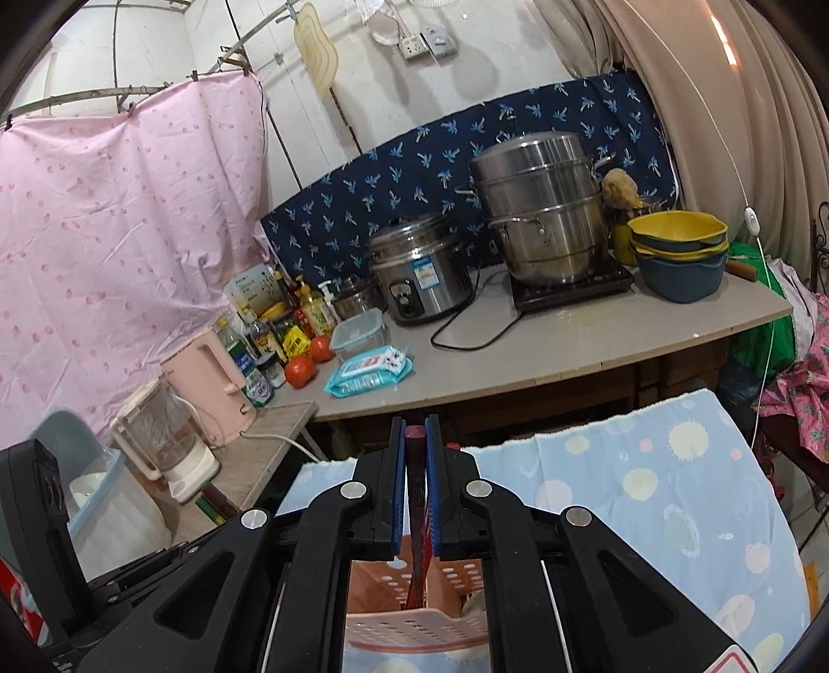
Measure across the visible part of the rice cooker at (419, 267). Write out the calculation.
True size ≈ 23.1 cm
Edge pixels: (379, 285), (461, 249)
Apparent size = sqrt((461 - 379)^2 + (285 - 249)^2) = 90 px
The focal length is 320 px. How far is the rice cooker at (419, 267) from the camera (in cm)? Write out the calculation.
Distance = focal length * true size / apparent size = 320 * 23.1 / 90 = 82.1 cm
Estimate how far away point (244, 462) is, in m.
0.535
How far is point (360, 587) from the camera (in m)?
0.211
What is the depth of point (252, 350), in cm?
89.0
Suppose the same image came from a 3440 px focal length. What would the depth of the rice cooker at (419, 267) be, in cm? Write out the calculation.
Distance = focal length * true size / apparent size = 3440 * 23.1 / 90 = 882.9 cm
